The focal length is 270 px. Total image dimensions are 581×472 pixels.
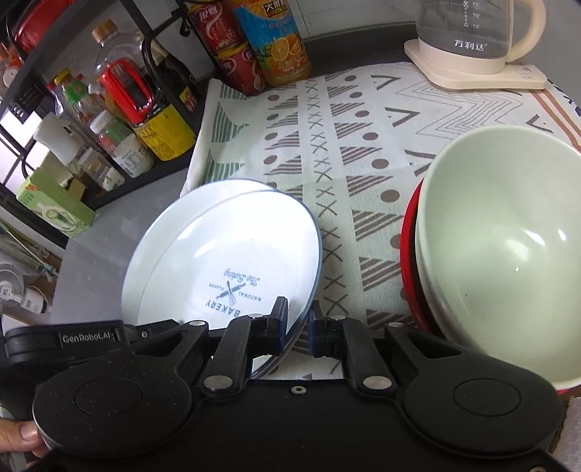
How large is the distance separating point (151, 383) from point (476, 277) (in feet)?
0.614

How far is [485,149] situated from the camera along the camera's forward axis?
130 mm

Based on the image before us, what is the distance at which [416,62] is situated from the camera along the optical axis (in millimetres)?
315

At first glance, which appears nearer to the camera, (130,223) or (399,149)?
(399,149)

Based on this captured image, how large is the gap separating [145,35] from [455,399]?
1.275 ft

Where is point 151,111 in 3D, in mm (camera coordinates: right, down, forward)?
(-191, -167, 286)

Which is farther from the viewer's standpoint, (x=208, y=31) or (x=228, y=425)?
(x=208, y=31)

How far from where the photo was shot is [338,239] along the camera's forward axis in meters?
0.238

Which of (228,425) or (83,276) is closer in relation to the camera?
(228,425)

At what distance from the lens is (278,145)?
0.322 meters

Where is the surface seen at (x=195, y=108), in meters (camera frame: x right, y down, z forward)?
(-0.144, -0.185, 0.328)

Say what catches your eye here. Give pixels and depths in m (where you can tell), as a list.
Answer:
- glass kettle [472,33]
- orange juice bottle [276,40]: 0.314 m
- patterned cloth [345,145]: 0.290 m
- larger white plate [170,221]: 0.220 m
- white blue-rimmed plate printed BAKERY [225,253]: 0.214 m
- pale green bowl [508,253]: 0.152 m

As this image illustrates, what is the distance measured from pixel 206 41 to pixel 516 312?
19.94 inches

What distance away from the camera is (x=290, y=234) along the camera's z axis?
18.5cm

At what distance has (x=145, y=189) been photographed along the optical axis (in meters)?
0.389

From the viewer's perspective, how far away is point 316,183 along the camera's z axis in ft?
0.896

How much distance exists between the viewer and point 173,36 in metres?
0.323

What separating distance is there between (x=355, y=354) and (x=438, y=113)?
0.316m
